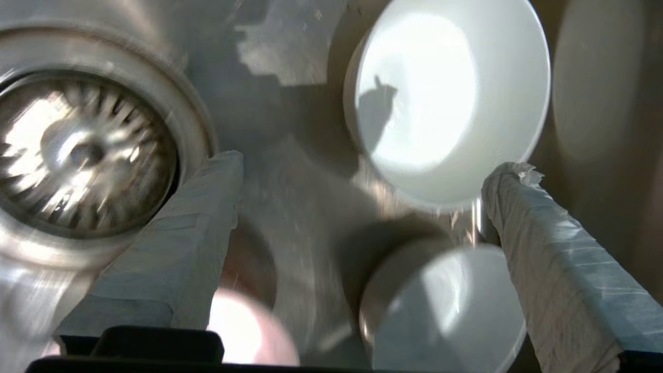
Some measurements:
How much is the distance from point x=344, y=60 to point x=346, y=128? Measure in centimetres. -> About 4.0 centimetres
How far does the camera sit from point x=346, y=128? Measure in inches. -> About 8.8 inches
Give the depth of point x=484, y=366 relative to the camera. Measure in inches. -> About 10.1 inches
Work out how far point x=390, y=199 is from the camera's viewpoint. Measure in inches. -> About 9.5 inches
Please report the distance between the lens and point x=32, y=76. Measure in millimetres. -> About 162 millimetres
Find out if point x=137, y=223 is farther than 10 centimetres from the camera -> Yes
